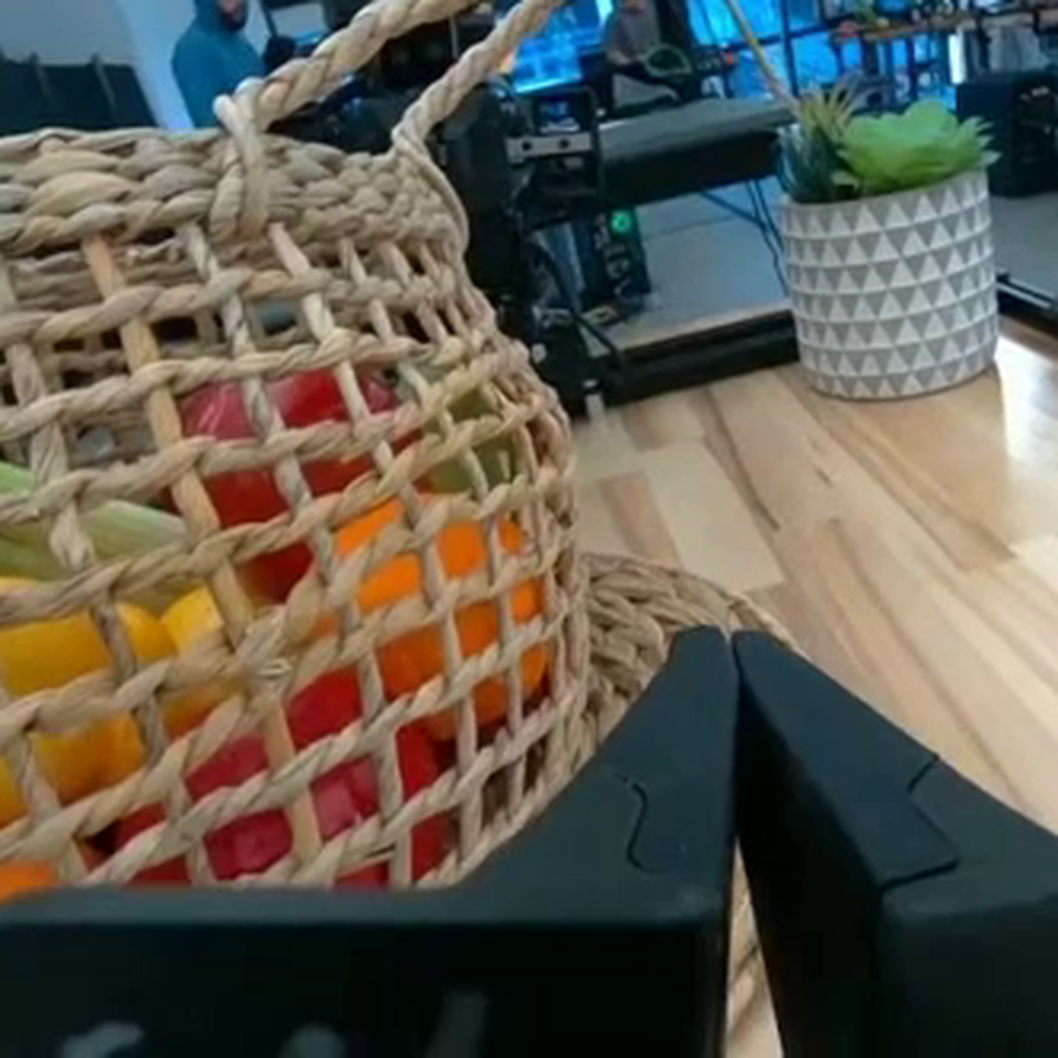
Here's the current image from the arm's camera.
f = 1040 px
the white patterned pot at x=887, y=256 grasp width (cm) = 12
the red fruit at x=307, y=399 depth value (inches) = 10
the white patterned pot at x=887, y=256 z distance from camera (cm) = 62
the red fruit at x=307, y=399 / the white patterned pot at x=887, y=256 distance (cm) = 44
